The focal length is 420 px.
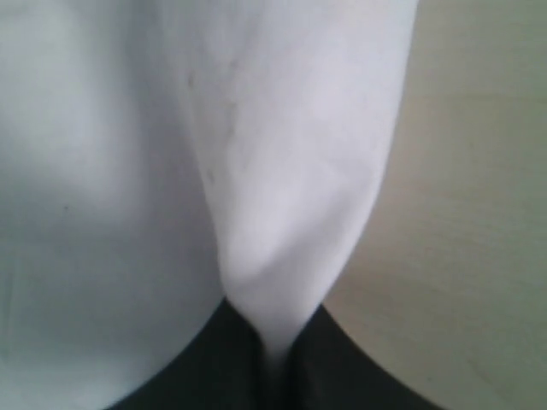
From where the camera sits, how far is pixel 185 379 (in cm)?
6.6

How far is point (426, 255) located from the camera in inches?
4.45

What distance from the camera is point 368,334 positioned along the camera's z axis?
0.405 ft

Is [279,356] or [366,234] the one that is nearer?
[279,356]

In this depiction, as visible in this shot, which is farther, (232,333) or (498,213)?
(498,213)

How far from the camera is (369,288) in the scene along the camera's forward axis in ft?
0.398

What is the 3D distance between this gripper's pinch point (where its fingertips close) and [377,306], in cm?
3.1

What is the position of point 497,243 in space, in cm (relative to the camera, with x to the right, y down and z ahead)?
(5.6, 1.4, 10.5)

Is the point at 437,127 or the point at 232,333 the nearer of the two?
the point at 232,333

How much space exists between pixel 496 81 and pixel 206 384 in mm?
92

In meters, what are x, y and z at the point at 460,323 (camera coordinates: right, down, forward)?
(0.049, 0.036, 0.112)

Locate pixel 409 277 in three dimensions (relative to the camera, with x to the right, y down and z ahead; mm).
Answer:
(38, 25, 116)

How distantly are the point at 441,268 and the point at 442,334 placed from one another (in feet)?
0.060

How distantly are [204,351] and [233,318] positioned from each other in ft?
0.043

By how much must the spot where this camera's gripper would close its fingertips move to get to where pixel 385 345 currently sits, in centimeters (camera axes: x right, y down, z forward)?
(3.3, 1.3, 0.1)

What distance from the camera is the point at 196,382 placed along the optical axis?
0.216ft

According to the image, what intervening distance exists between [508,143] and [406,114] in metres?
0.025

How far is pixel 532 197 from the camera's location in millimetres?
100

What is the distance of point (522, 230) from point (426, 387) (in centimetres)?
5.1

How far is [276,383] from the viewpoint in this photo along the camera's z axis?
0.085 meters

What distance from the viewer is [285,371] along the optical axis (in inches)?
3.27

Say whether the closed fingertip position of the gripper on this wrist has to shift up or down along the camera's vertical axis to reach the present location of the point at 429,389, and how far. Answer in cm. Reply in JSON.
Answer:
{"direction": "down", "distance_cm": 2.4}

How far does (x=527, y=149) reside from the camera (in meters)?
0.100

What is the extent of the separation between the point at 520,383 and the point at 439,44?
0.087 metres
